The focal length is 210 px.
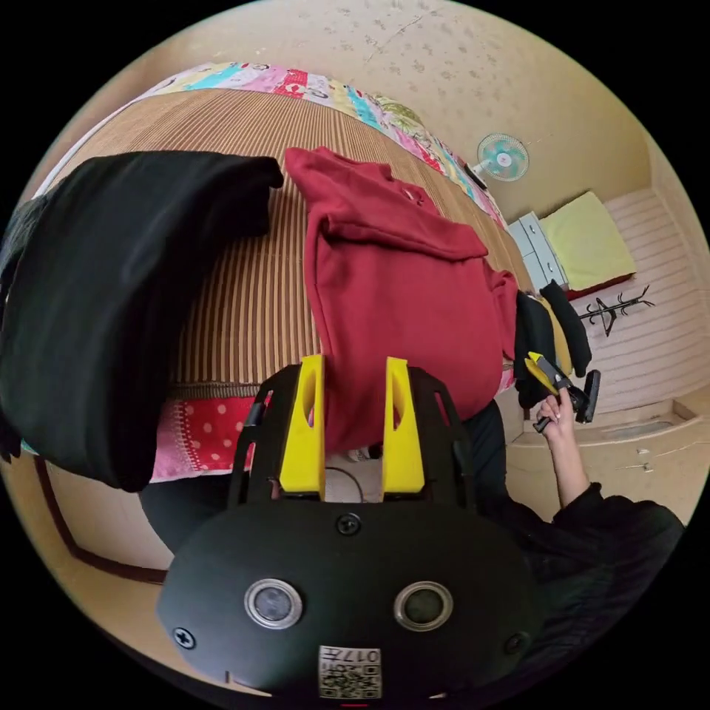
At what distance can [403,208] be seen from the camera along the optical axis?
29.4 cm

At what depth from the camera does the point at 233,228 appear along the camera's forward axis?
15.3cm

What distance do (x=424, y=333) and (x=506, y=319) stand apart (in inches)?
12.72

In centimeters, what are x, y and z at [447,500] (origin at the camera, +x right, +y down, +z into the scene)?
(3.0, 4.5, 5.6)

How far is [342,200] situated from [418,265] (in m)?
0.15

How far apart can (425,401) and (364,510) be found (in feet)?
0.19

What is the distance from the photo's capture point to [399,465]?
6.8 centimetres

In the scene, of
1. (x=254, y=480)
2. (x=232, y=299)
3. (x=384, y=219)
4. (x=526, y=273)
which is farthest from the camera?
(x=526, y=273)

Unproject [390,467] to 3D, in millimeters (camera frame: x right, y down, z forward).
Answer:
(12, 37, 67)

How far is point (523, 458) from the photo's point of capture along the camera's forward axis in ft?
3.80

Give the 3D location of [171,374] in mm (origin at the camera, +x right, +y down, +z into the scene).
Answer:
(-157, 10, 134)

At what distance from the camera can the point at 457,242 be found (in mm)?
380

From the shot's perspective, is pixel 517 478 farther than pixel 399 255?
Yes

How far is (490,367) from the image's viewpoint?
352mm

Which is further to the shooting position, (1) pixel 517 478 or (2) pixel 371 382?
(1) pixel 517 478

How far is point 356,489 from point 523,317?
36.37 inches

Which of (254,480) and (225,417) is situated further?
(225,417)

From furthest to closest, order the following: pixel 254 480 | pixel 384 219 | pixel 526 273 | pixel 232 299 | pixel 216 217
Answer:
pixel 526 273 → pixel 384 219 → pixel 232 299 → pixel 216 217 → pixel 254 480

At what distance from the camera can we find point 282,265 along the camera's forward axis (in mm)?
201

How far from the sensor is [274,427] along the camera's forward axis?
0.08 m

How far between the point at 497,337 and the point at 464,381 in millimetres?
167

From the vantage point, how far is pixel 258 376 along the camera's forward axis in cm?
16.9

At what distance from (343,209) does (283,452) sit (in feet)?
0.80
